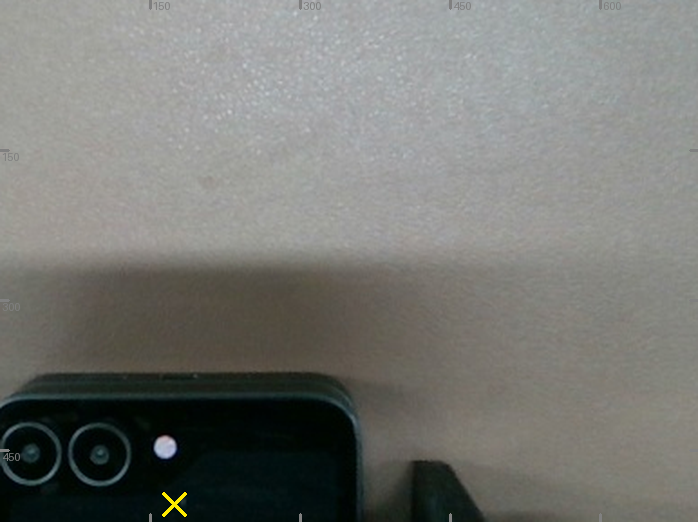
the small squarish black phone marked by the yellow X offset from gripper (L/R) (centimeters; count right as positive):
-0.3
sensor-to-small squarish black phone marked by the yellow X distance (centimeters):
12.5
